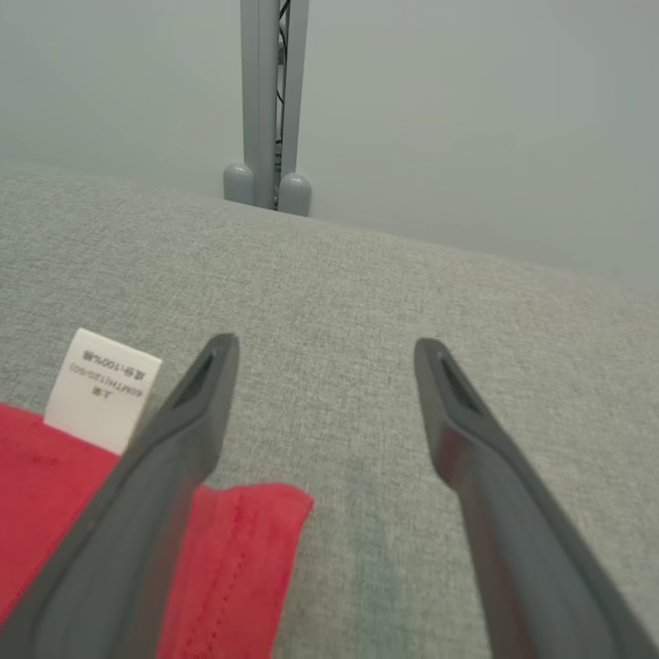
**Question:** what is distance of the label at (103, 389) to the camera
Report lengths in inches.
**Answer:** 5.1 inches

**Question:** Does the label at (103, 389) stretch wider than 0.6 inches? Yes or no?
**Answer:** yes

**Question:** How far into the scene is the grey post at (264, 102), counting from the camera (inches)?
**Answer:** 19.6 inches

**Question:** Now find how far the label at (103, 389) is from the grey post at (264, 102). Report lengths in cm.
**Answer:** 45.6 centimeters

